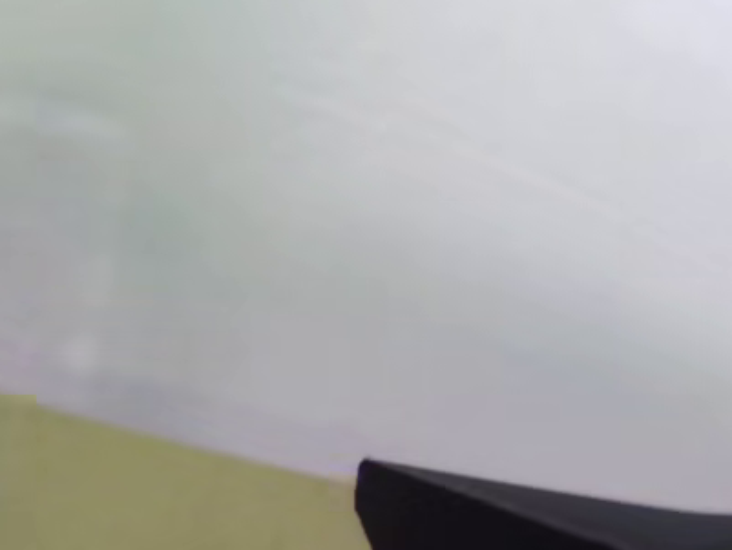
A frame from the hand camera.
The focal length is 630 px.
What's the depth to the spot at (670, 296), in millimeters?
Approx. 550 mm.
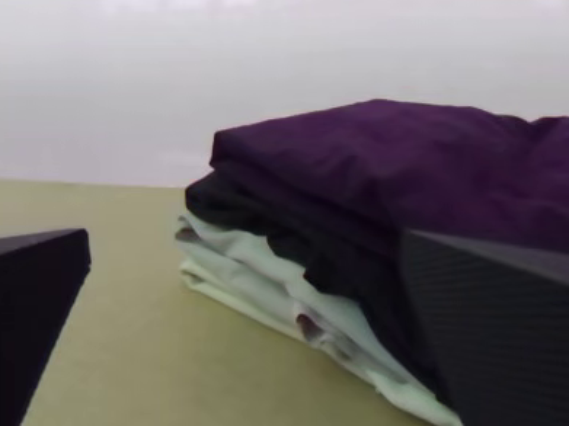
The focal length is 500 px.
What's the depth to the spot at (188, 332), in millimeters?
Approx. 330 mm.
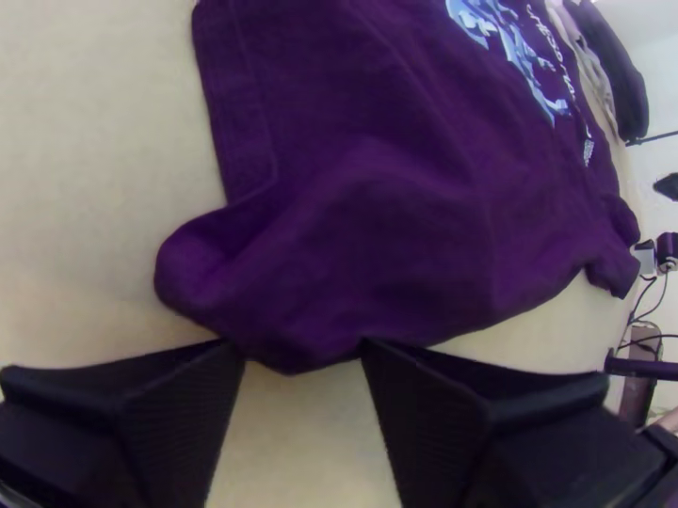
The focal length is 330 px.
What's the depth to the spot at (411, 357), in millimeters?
Approx. 77 mm.
